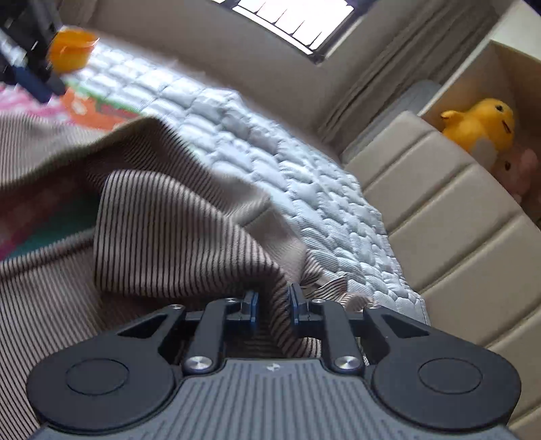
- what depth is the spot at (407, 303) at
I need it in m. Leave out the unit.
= 0.440
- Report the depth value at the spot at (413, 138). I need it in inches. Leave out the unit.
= 26.2
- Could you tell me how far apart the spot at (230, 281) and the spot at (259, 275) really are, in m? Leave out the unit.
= 0.015
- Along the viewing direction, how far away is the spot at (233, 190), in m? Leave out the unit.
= 0.189
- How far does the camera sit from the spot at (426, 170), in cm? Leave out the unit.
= 59.2
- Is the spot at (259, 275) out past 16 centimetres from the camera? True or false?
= false
